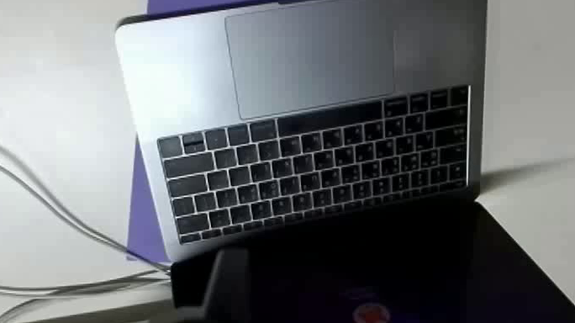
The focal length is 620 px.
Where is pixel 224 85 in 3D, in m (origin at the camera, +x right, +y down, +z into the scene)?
(-0.051, -0.061, 0.508)

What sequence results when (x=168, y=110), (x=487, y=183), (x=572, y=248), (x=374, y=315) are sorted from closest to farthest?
1. (x=374, y=315)
2. (x=168, y=110)
3. (x=487, y=183)
4. (x=572, y=248)

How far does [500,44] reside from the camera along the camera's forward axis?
552 millimetres

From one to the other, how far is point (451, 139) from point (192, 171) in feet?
0.778

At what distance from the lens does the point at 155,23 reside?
0.480m

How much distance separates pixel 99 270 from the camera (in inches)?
21.87

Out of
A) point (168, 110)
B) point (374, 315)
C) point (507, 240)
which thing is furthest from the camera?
point (507, 240)

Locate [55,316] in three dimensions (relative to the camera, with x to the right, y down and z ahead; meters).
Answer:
(-0.214, 0.143, 0.564)

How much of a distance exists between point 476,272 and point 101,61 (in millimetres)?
347

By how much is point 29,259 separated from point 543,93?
1.608ft

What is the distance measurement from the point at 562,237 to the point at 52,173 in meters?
0.514

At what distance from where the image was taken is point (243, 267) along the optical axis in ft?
0.466

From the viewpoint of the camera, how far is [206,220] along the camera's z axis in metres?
0.549

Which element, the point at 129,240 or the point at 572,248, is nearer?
the point at 129,240

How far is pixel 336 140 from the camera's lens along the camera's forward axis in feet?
1.788

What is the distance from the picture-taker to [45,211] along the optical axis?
1.719ft

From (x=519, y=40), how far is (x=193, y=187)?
31.6cm

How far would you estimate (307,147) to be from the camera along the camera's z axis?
54.2cm

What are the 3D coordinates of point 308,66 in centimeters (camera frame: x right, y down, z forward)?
(1.7, -7.8, 51.7)

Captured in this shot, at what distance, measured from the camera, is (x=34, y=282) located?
547 millimetres

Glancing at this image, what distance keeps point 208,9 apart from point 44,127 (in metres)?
0.159

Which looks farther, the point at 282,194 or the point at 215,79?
the point at 282,194

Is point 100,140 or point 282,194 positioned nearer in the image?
point 100,140
